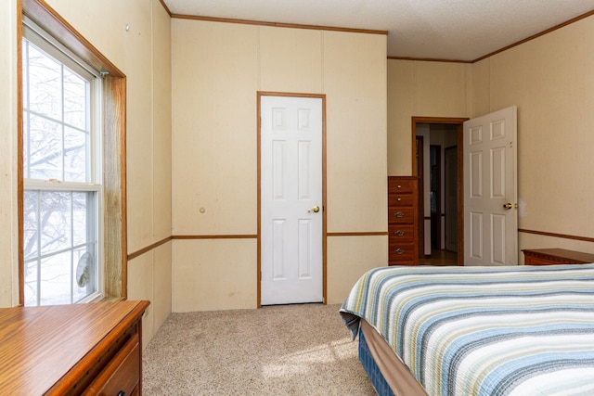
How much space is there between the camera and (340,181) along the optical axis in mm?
3355

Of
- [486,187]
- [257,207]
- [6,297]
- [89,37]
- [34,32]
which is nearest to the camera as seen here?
[6,297]

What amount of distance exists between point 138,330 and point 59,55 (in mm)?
1389

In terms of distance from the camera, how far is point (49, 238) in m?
1.50

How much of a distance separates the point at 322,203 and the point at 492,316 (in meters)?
2.30

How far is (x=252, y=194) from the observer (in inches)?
126

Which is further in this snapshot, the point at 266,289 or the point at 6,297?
the point at 266,289

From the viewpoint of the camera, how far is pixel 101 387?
71 cm

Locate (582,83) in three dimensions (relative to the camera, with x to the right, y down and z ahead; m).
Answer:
(2.56, -1.03, 3.02)

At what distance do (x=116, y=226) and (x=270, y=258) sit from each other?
5.11ft

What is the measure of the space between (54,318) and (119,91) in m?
1.59

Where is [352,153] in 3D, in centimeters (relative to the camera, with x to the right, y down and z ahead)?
(55, -45, 338)

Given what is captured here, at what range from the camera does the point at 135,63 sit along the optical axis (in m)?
2.25

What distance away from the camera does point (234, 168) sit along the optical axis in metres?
3.19

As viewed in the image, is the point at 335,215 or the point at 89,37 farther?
the point at 335,215

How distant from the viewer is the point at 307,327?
8.88 ft

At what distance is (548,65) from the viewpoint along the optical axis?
3320 millimetres

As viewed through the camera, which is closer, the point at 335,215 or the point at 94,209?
the point at 94,209

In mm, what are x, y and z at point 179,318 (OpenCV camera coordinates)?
(-1026, 1054, 2943)

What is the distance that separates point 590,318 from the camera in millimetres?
1075

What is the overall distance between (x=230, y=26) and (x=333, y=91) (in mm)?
1144

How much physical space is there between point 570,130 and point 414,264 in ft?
6.46

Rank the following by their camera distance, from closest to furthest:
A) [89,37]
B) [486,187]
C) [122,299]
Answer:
[89,37] → [122,299] → [486,187]
